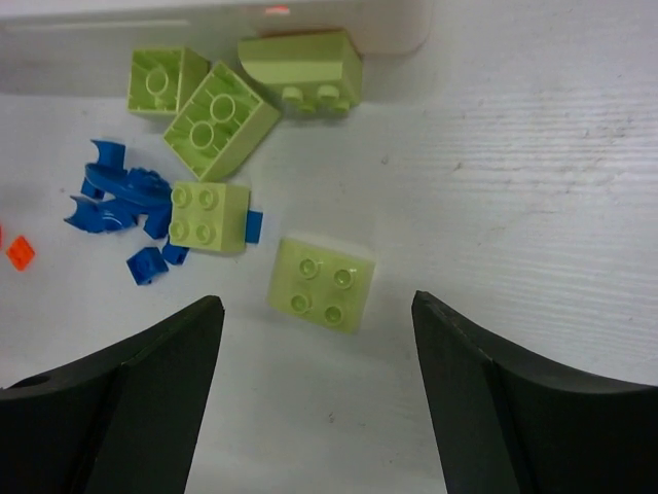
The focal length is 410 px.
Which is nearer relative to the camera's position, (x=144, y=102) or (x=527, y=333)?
(x=527, y=333)

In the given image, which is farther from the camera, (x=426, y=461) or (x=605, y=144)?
(x=426, y=461)

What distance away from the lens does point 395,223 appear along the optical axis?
0.610 ft

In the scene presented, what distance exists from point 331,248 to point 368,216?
0.077ft

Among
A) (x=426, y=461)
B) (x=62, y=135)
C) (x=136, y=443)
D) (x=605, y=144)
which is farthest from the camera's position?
(x=62, y=135)

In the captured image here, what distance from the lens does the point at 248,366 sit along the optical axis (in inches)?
8.27

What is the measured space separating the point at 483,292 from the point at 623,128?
85mm

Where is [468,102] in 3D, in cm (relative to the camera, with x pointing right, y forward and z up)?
(6.0, 17.5, 6.4)

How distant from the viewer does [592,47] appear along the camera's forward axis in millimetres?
161

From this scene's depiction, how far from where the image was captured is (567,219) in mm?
165

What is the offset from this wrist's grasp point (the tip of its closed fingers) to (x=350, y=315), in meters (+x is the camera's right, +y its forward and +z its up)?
(0.013, 0.027, -0.009)

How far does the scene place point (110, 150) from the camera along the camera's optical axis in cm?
22.5

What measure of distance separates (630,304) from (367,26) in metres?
0.149

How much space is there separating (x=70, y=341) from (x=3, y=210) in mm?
98

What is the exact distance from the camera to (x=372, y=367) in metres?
0.191

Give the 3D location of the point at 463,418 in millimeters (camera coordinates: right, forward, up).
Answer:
(31, 95, -39)

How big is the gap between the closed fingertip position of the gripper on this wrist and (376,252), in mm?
51

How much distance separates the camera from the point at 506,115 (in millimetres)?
171

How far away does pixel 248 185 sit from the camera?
208 mm

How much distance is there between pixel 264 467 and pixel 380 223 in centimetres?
13.8

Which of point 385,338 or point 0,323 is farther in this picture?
point 0,323

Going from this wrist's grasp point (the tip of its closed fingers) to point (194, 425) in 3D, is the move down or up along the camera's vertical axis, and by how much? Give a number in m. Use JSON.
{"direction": "down", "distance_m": 0.033}

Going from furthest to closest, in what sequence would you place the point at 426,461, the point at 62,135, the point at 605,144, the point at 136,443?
the point at 62,135, the point at 426,461, the point at 605,144, the point at 136,443

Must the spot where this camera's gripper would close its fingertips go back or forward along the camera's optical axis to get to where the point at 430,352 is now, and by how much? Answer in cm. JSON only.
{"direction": "back", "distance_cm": 2.5}

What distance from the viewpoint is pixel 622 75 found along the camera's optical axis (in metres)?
0.158

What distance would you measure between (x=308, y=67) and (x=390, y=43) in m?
0.037

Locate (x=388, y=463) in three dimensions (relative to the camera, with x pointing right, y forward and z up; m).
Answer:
(0.027, 0.189, -0.100)
